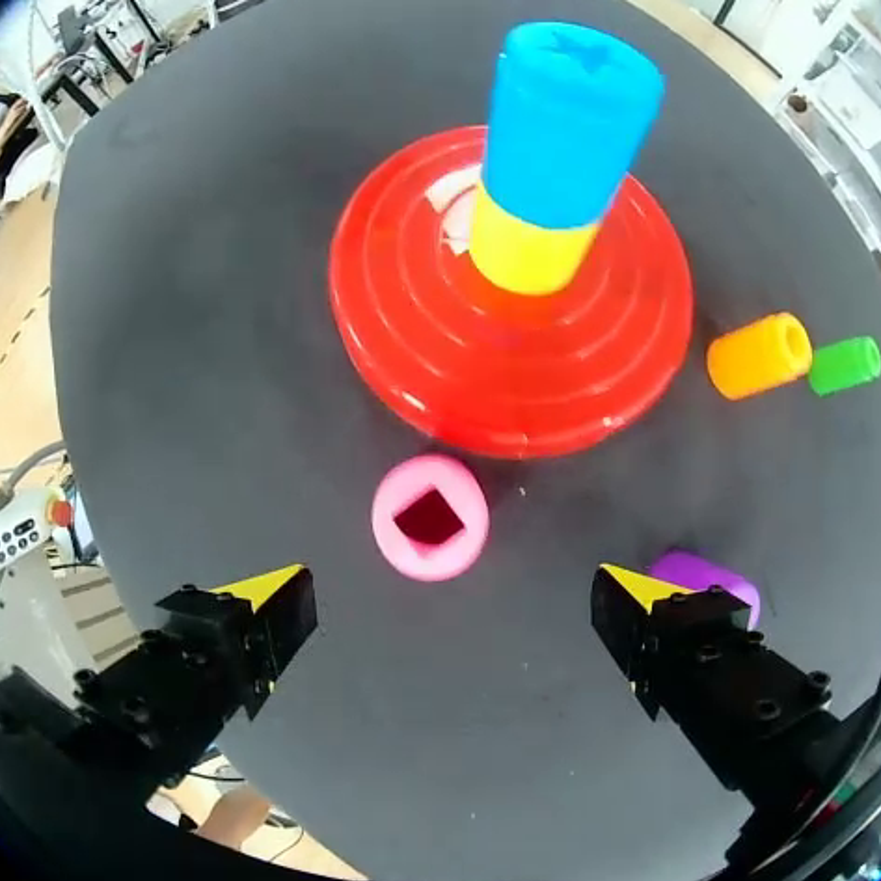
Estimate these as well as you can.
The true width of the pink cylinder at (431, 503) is 0.035 m.
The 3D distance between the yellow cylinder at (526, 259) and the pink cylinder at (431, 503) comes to 0.087 m.
